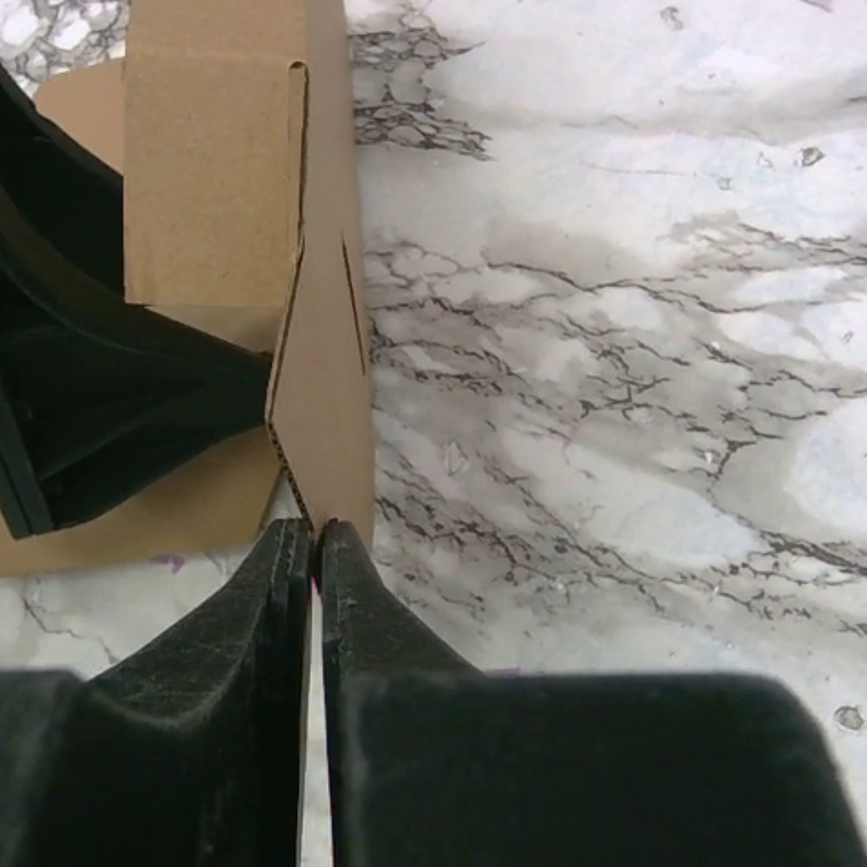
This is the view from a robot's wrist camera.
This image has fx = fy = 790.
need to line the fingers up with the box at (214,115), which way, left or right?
It's left for the box at (214,115).
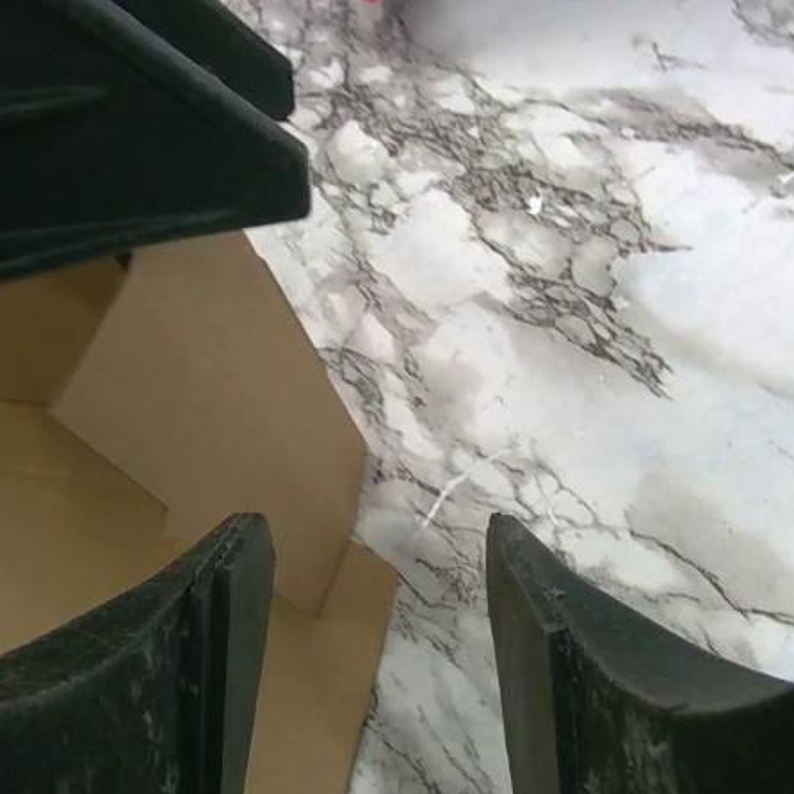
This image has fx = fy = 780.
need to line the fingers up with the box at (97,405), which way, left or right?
It's left for the box at (97,405).
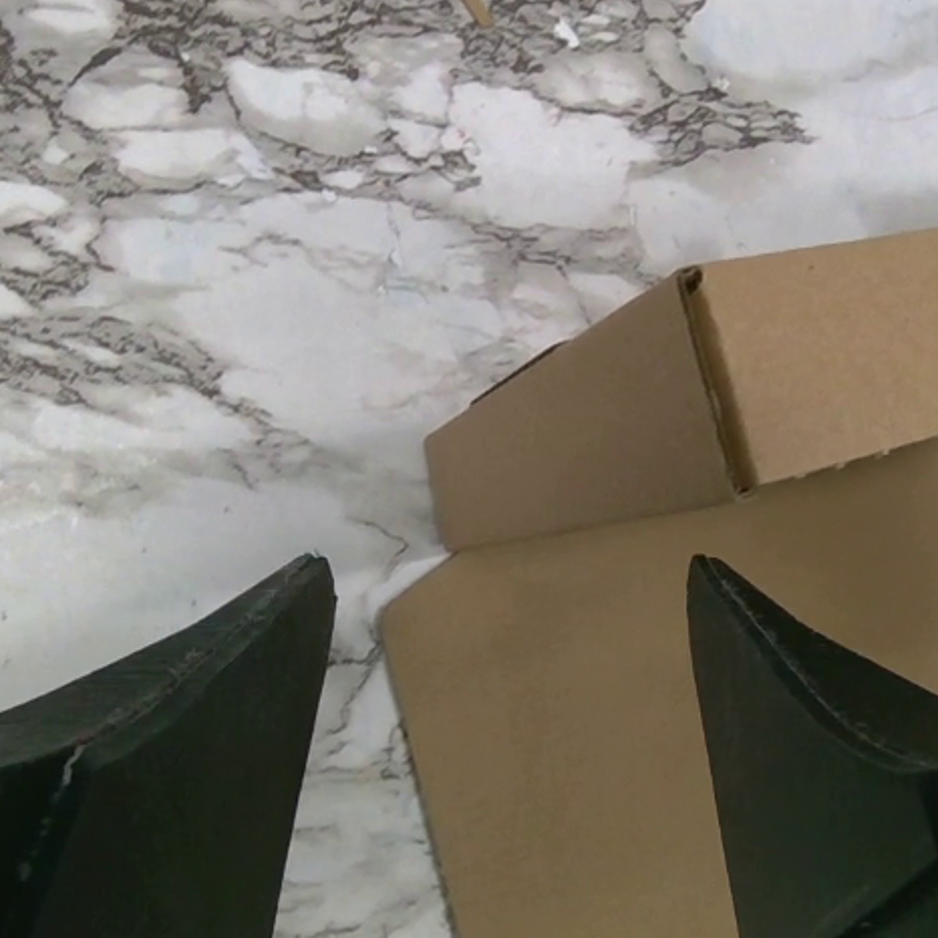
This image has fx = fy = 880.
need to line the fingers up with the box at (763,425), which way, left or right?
It's right for the box at (763,425).
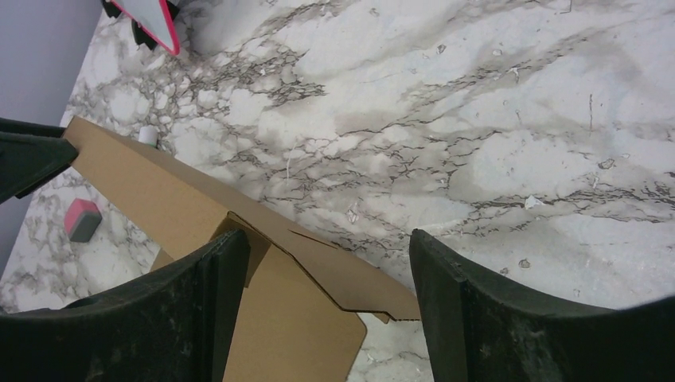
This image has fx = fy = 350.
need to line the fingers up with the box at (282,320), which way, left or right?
It's left for the box at (282,320).
